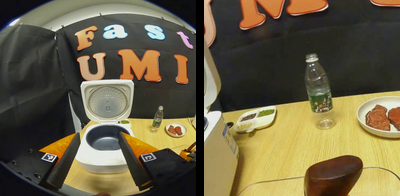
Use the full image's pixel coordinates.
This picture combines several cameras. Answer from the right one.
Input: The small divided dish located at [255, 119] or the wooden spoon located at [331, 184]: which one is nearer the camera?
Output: The wooden spoon.
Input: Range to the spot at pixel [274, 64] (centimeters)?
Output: 69.1 centimeters.
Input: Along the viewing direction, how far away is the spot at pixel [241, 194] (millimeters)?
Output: Around 320 millimeters.
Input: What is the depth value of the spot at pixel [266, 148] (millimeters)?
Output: That's 475 millimeters.
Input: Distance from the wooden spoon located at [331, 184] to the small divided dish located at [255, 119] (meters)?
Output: It comes to 0.606 meters.
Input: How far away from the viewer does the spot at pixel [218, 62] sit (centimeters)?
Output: 71.3 centimeters or so.
